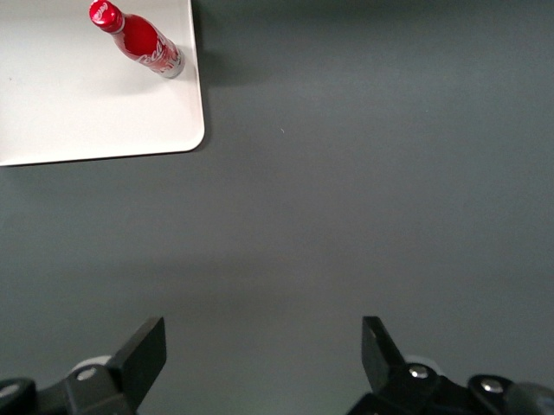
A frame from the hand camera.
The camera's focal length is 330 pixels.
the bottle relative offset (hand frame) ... Left by 16 centimetres, up by 22 centimetres, forward by 27 centimetres.
